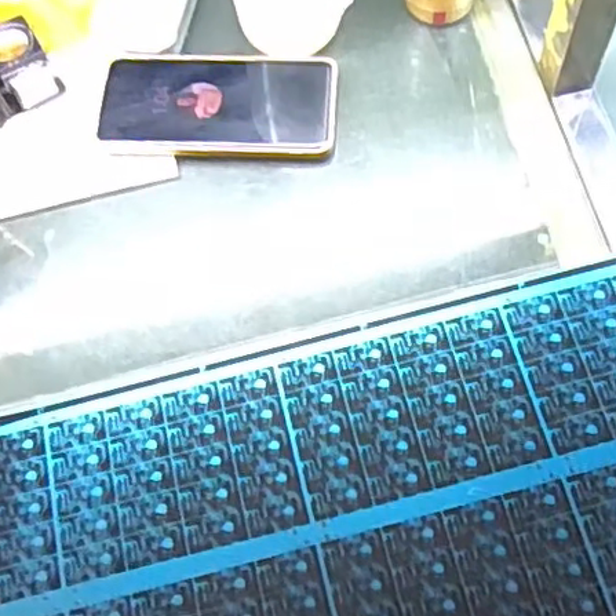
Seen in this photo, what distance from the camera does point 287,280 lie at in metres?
0.50

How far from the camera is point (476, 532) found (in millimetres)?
429

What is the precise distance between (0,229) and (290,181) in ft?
0.65

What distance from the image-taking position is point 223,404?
46.7cm

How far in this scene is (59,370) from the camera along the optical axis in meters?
0.49

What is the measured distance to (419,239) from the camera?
50.2cm

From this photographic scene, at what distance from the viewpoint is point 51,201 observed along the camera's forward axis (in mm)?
538

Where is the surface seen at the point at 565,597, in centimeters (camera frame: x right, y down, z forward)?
(13.6, 15.3, 41.2)

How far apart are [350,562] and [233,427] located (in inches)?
4.00

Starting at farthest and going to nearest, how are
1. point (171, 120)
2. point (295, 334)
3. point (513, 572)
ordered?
1. point (171, 120)
2. point (295, 334)
3. point (513, 572)

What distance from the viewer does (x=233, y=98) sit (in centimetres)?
54.6

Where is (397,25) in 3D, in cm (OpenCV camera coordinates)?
(6.6, -20.8, 57.7)

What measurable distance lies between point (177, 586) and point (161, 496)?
0.05m

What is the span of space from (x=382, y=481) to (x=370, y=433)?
0.093ft

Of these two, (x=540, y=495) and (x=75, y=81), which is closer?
(x=540, y=495)

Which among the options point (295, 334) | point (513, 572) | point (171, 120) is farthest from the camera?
point (171, 120)

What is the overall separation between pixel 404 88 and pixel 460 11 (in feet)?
0.25

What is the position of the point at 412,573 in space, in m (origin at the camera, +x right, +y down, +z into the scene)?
(0.056, 0.143, 0.422)

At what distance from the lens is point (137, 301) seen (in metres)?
0.50

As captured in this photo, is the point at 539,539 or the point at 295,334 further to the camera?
the point at 295,334

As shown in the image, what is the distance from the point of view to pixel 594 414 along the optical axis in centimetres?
44.7

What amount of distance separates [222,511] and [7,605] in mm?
127
